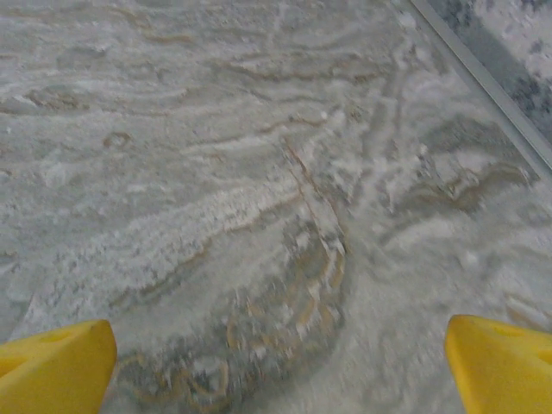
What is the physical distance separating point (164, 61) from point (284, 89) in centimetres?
8.3

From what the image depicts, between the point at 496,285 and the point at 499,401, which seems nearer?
the point at 499,401

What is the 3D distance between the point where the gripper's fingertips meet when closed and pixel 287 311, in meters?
0.062

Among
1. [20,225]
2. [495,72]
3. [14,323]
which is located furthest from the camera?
[495,72]

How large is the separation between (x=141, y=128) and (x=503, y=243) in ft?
0.696

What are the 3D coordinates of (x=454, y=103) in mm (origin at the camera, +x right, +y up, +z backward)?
(119, 70, -225)

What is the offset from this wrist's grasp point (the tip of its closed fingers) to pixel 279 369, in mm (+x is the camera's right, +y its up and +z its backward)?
(0, -34, -49)

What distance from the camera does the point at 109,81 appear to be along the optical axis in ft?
0.700

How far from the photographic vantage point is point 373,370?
0.474ft

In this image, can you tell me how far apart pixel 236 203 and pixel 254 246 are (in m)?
0.025

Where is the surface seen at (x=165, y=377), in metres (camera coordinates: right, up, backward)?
(-0.046, -0.070, -0.138)

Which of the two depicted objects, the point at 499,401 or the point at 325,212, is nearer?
the point at 499,401

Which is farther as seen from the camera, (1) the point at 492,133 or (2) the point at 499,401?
(1) the point at 492,133

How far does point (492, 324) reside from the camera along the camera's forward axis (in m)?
0.084

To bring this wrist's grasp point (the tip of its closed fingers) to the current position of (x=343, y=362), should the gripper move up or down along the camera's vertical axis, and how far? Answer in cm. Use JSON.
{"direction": "down", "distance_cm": 3.2}

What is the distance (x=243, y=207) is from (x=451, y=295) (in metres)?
0.112

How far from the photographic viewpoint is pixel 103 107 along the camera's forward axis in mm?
203

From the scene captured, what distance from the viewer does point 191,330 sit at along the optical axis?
0.148 meters

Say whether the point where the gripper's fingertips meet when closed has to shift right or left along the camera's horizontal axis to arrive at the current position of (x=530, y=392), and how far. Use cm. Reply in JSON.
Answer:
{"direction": "right", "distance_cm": 4.8}

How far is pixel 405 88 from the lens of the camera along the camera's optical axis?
22.8 cm

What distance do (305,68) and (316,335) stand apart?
17.3 cm

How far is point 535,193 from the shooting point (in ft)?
0.637

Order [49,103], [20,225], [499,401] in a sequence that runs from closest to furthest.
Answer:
[499,401] < [20,225] < [49,103]

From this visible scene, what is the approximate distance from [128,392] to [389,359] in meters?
0.111

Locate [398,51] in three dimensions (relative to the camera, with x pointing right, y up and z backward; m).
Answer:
(0.090, 0.115, -0.246)

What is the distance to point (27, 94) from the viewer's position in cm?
20.4

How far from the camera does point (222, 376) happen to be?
0.140 metres
